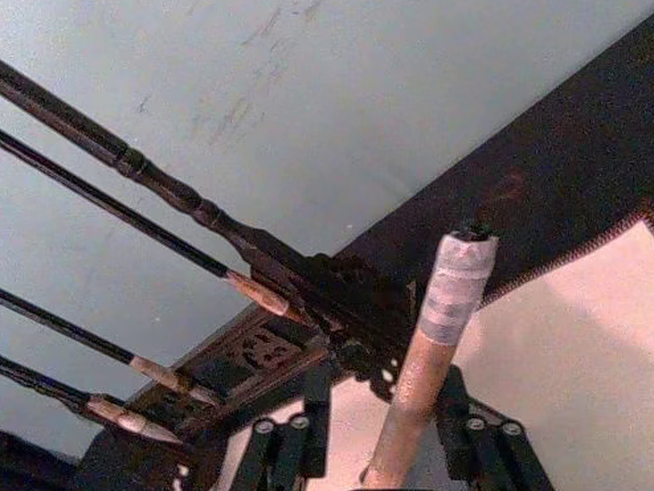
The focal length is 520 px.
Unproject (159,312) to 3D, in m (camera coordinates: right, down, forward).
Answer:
(-0.198, 0.079, 0.636)

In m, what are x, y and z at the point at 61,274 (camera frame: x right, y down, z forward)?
(-0.297, 0.032, 0.605)

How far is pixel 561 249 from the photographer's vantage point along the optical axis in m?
0.278

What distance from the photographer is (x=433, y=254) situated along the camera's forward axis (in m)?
0.373

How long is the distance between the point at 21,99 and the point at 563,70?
0.329 m

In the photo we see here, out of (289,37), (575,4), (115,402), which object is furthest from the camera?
(115,402)

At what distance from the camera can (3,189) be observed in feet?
1.698

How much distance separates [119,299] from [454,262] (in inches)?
22.31

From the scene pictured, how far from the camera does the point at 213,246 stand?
1.770 feet

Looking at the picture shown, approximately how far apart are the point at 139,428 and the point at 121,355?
98 mm

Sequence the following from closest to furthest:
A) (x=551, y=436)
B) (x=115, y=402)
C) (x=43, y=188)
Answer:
(x=551, y=436) → (x=115, y=402) → (x=43, y=188)

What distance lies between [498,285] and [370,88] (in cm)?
17.8

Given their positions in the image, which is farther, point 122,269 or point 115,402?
point 122,269

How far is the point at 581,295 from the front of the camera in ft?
0.815

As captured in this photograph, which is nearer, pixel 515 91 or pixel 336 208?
pixel 515 91

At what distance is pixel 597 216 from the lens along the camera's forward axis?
10.55 inches

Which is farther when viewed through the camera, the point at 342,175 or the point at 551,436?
the point at 342,175

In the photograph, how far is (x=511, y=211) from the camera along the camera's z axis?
1.078 feet

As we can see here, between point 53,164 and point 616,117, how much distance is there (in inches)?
11.80

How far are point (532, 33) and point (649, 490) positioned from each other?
281 millimetres

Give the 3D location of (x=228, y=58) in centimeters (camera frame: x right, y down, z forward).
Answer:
(-7.3, -13.9, 38.5)

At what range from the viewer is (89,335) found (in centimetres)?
33.1

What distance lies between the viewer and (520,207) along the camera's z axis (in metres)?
0.323
